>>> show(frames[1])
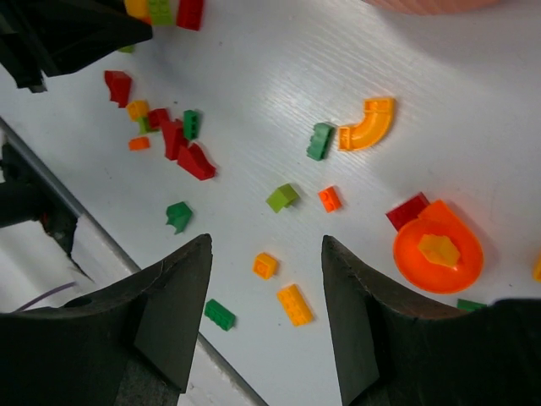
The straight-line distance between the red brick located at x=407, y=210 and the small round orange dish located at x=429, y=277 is four centimetres.
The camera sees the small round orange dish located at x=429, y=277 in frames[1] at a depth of nineteen centimetres.
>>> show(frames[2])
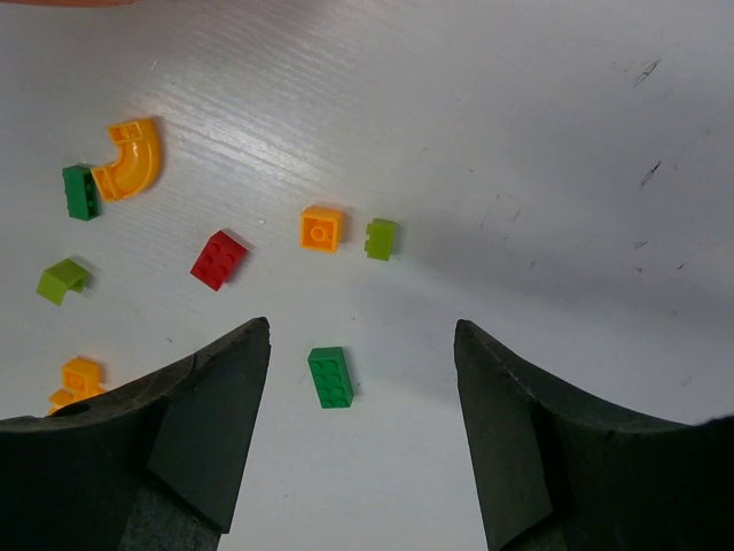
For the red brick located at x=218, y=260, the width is two centimetres.
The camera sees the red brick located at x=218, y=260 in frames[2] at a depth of twenty-one centimetres.
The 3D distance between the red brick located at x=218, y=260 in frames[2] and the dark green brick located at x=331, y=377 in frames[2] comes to eight centimetres.
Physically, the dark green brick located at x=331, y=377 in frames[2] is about three centimetres in length.
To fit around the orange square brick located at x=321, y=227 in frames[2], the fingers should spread two centimetres.
